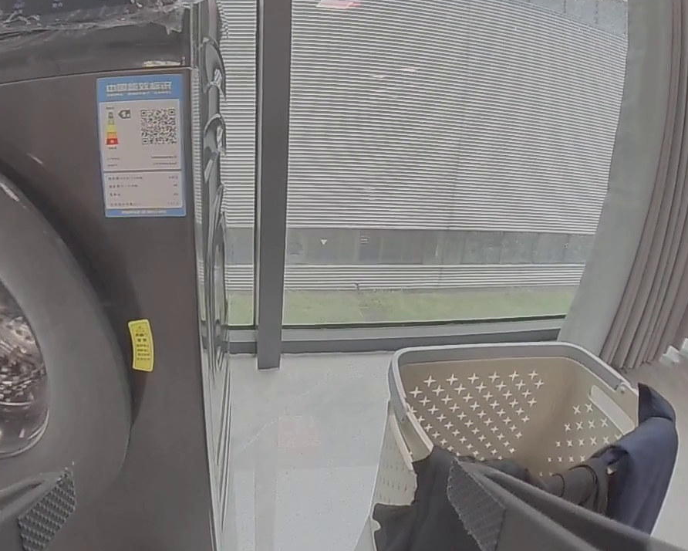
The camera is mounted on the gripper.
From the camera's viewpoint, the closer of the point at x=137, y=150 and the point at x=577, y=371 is the point at x=137, y=150.
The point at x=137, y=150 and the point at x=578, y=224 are one hundred forty-nine centimetres apart.
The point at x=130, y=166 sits twenty-seven centimetres from the camera.
